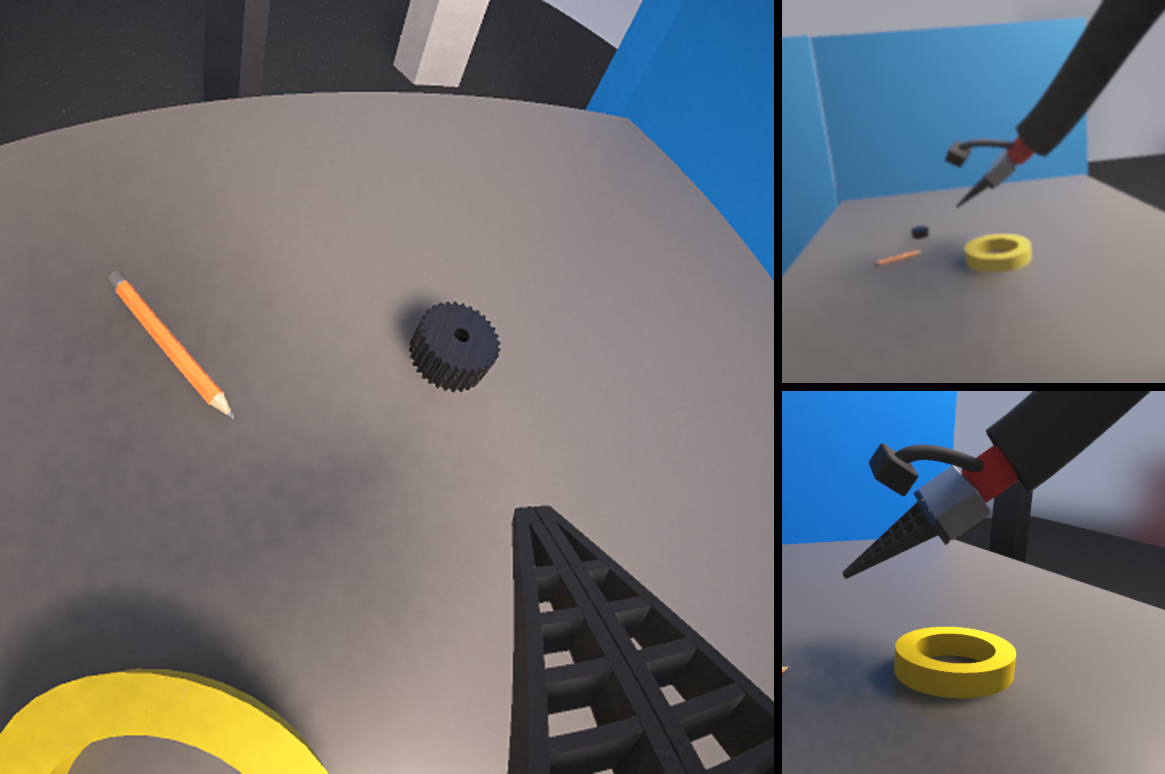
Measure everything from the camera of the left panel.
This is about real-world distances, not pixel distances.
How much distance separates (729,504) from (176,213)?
34.2 centimetres

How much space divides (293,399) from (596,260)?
0.725 ft

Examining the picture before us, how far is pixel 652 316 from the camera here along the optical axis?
11.16 inches

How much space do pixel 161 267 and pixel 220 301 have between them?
37mm

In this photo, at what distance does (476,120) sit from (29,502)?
39.5cm

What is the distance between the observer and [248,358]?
0.196 metres

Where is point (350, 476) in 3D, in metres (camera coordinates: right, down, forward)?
(-0.014, 0.034, 0.182)

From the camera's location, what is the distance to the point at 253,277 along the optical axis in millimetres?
218

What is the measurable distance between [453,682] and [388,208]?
23.7 cm

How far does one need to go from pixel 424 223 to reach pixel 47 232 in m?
0.208

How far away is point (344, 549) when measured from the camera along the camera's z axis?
0.551ft

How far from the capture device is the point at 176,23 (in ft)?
6.112

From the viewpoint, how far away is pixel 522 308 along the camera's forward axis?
0.252 meters

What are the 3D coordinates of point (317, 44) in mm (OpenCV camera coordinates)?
(-292, -1658, 1947)

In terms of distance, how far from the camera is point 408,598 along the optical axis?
16.5 centimetres

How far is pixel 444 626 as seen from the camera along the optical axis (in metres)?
0.162

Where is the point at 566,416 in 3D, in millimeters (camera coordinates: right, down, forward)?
(86, 14, 224)

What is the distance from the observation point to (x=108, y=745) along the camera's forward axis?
4.37 inches
